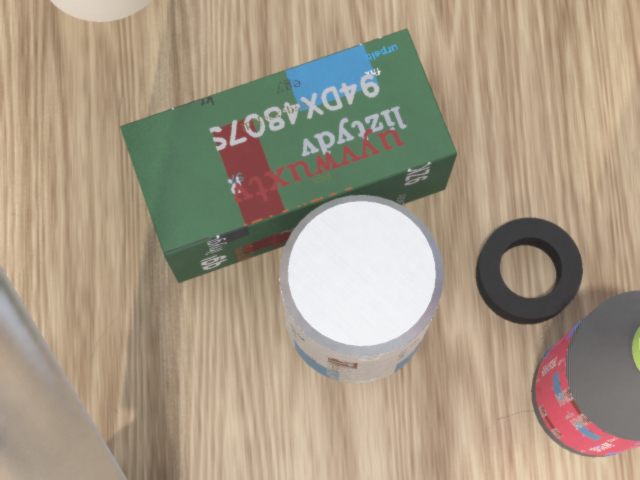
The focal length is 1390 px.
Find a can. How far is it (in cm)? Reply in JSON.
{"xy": [359, 287], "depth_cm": 61.8}
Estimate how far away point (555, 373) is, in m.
0.643
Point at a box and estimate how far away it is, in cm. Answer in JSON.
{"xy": [288, 152], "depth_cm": 67.4}
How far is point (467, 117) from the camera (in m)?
0.751
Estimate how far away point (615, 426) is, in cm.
59.2
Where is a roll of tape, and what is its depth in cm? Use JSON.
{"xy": [545, 242], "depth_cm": 71.8}
